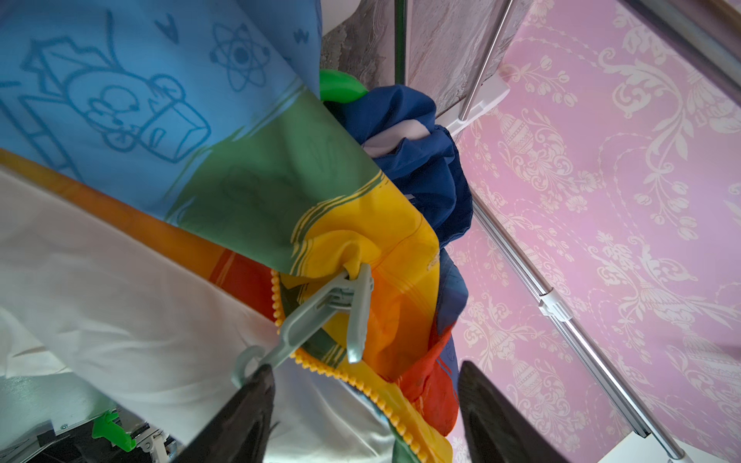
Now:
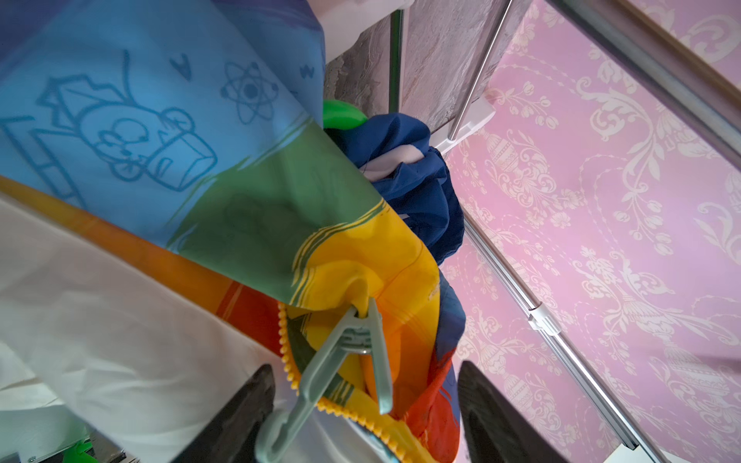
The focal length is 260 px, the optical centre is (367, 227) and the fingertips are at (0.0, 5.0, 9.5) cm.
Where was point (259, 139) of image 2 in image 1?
[252, 108]
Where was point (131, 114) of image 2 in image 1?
[119, 80]
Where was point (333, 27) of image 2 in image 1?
out of view
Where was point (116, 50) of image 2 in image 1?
[98, 11]
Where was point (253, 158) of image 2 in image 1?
[247, 128]
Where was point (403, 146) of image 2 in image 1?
[406, 121]
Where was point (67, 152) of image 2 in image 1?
[58, 120]
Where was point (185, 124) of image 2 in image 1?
[176, 92]
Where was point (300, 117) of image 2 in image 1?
[294, 83]
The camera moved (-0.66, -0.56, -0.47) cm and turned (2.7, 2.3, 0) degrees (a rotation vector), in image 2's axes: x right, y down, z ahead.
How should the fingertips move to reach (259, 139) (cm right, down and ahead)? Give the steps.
Match in image 1: (252, 108)
Lens distortion: small
With the camera's turn undone = (252, 108) rotated by (-2.7, -2.3, 0) degrees = (242, 120)
Shift in y = 120 − 139 = -19 px
Pixels from centre = 120 − 227 = -107 px
Depth = (focal length × move down − pixels from centre × move ahead) ÷ shift = (260 × (-0.56) − (-107) × (-0.47)) ÷ (-19) = (-145.6 − 50.29) ÷ (-19) = -195.89 ÷ (-19) = 10.3 cm
Right of the camera ≈ -4.3 cm
Down from the camera ≈ -3.3 cm
From the fingertips = (right, down, depth) − fingertips = (-4.3, -3.3, 10.3) − (0.0, 5.0, 9.5) = (-4.3, -8.3, 0.8) cm
Is that point where the fingertips would close? no
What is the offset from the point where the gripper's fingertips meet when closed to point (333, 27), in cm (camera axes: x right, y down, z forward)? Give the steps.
Match in image 1: out of view, so can't triangulate
Depth ≈ 17.0 cm
Right of the camera ≈ -2.2 cm
Down from the camera ≈ -12.2 cm
From the fingertips = (right, down, depth) − fingertips = (-2.2, -12.2, 17.0) − (0.0, 5.0, 9.5) = (-2.2, -17.2, 7.5) cm
Is that point where the fingertips would close? no
